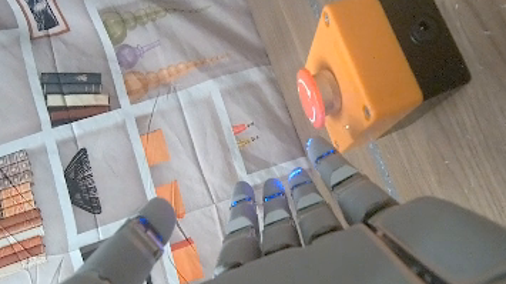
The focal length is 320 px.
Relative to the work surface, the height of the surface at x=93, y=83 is 32.1 cm.
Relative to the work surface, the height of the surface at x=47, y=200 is 44.5 cm.
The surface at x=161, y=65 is 19.6 cm above the work surface.
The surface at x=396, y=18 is 2.7 cm above the work surface.
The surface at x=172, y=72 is 18.1 cm above the work surface.
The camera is 14.8 cm above the work surface.
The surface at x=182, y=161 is 21.3 cm above the work surface.
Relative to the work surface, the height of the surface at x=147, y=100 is 24.0 cm.
